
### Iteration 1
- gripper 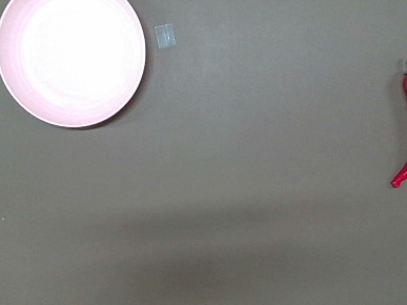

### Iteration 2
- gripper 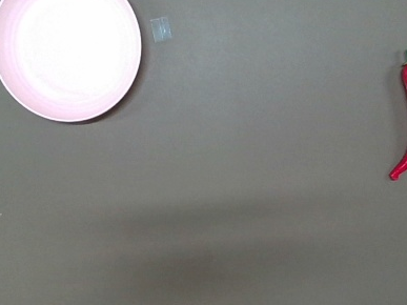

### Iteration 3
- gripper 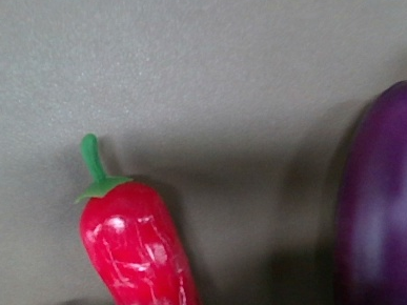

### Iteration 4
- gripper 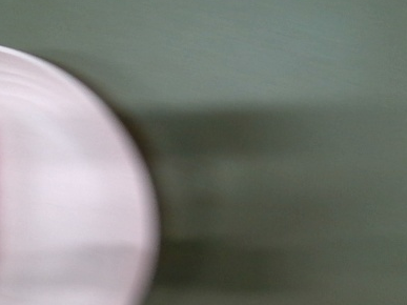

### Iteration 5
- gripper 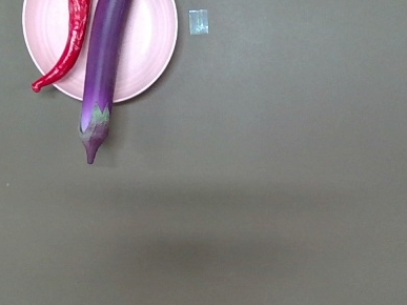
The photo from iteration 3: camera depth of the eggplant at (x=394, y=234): 13.0 centimeters
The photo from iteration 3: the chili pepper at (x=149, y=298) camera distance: 13.8 centimeters
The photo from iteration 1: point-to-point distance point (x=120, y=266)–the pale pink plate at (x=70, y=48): 31.1 centimeters
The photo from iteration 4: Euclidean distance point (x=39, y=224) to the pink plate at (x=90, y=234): 3.1 centimeters
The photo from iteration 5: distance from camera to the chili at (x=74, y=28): 51.9 centimeters
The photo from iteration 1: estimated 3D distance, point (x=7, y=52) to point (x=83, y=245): 28.3 centimeters
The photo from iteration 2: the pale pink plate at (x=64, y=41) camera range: 55.0 centimeters
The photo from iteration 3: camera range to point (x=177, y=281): 14.2 centimeters
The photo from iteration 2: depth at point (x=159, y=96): 56.1 centimeters
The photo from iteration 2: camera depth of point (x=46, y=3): 54.5 centimeters
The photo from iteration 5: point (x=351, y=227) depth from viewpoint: 56.1 centimeters
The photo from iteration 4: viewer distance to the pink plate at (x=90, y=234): 24.0 centimeters
